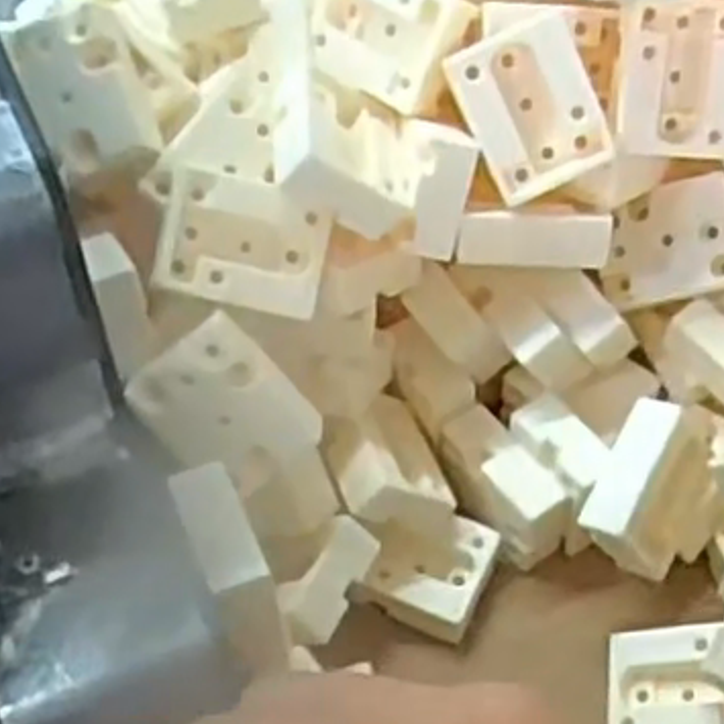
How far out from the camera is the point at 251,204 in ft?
0.937

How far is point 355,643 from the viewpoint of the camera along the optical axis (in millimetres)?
316

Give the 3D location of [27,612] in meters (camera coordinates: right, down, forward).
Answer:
(-0.061, 0.046, 0.241)

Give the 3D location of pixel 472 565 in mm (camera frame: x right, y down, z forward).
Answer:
(27, 50, 320)

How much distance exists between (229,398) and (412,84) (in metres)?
0.082

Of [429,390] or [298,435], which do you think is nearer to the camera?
[298,435]

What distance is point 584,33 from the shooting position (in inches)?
11.66

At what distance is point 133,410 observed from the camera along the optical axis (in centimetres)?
28.4

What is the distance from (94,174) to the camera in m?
0.294

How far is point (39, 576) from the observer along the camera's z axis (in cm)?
24.3

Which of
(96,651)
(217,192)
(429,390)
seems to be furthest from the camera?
(429,390)

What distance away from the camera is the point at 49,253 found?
22.5 cm

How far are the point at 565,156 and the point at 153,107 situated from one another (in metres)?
0.094

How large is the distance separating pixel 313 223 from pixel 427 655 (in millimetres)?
109

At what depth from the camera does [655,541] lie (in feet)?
1.000

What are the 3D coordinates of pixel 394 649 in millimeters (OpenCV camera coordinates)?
(8, 70, 316)

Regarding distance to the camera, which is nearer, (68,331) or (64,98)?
(68,331)

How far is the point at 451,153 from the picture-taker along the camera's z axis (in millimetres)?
284

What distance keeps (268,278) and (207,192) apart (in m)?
0.023

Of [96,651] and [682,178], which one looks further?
[682,178]

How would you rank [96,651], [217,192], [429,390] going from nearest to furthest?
[96,651] → [217,192] → [429,390]

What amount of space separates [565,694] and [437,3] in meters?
0.166

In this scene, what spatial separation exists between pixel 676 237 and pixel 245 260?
10.4cm
